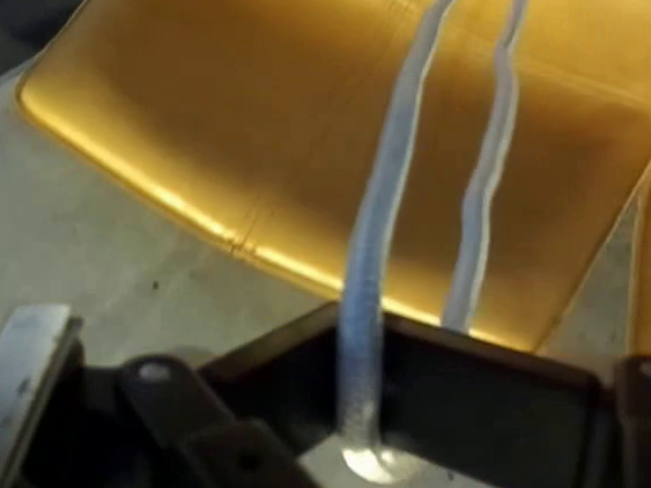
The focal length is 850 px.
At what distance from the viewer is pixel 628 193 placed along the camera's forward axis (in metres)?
0.60

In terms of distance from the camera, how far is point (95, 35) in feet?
1.86

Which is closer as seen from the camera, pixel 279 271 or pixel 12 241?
pixel 279 271

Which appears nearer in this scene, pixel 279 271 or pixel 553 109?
pixel 279 271

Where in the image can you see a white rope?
(397, 116)

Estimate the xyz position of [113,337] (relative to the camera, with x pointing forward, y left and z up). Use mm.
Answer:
(564, 144, -64)

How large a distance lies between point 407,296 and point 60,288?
0.24 metres

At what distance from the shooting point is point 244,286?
653 millimetres

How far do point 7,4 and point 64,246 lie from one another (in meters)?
1.30

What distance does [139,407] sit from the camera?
0.360 feet

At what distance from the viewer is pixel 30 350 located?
4.63 inches

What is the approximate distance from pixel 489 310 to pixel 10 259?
0.32 meters

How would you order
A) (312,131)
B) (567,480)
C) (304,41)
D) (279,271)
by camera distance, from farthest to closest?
(304,41)
(312,131)
(279,271)
(567,480)

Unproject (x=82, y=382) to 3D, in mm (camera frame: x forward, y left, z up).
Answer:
(124, 37, -21)

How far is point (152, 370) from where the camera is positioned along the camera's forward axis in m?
0.12

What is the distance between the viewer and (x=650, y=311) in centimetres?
58.1

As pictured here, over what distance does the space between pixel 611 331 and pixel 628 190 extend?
9.9 centimetres

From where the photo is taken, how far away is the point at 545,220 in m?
0.57
